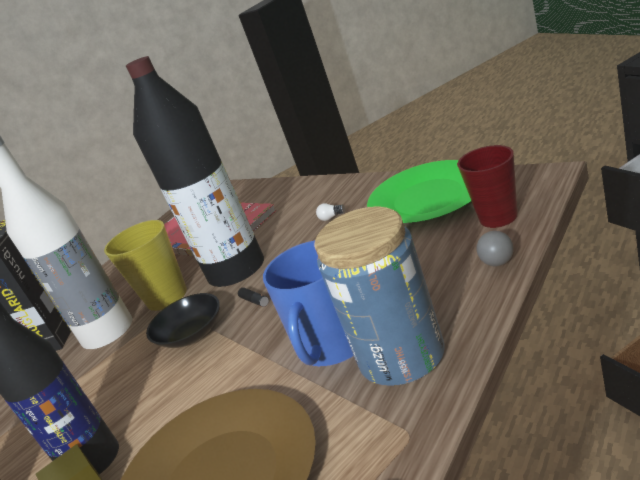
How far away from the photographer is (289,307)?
64.1 centimetres

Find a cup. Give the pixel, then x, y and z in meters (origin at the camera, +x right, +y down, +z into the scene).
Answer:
(148, 263), at (-0.226, 0.031, 0.846)

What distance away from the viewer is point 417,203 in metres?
0.897

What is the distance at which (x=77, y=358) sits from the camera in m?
0.853

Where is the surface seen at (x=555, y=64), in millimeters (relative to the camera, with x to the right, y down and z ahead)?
(1368, -1019, 3734)

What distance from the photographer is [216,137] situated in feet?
11.413

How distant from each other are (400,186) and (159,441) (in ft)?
1.655

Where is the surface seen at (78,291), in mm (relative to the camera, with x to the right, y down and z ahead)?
(-308, 66, 819)

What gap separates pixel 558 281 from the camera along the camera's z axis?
6.876 feet

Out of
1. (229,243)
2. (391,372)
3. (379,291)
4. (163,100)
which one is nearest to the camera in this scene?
(379,291)

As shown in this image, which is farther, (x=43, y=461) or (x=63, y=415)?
(x=43, y=461)

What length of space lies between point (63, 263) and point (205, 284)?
0.195 metres

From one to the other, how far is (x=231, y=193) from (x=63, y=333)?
1.028 feet

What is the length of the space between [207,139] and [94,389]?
337 millimetres

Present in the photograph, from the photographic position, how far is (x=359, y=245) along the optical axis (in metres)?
0.548

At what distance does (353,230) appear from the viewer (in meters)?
0.573

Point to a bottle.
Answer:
(192, 178)

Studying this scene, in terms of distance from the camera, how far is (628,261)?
2065mm

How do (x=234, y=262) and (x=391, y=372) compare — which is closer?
(x=391, y=372)
